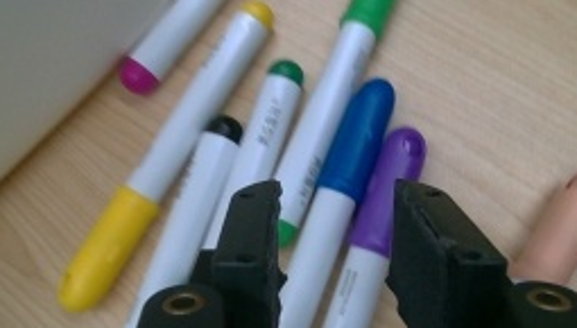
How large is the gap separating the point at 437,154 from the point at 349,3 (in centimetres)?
6.8

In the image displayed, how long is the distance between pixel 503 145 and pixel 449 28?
0.174 ft

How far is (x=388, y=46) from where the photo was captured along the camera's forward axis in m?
0.20

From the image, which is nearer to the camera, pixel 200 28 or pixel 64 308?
pixel 64 308

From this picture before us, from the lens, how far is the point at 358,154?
173mm

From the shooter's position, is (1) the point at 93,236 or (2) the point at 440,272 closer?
(2) the point at 440,272

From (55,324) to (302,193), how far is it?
0.10 m

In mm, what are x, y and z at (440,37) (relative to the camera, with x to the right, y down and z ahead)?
(61, -51, 199)

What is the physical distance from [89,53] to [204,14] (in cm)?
4.8

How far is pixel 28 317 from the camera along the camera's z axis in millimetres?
180

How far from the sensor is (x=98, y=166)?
0.642 feet

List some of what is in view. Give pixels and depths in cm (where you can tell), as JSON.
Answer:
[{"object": "blue marker", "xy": [358, 145], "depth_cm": 17.4}, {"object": "purple marker", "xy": [390, 179]}]

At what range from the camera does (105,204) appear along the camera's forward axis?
191 millimetres

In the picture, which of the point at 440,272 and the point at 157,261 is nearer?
the point at 440,272

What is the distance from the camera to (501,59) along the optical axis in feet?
0.64

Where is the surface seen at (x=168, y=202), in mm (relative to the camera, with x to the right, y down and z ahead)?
(-46, 15, 188)

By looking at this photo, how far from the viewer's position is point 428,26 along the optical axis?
201mm

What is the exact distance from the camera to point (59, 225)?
19.0 cm
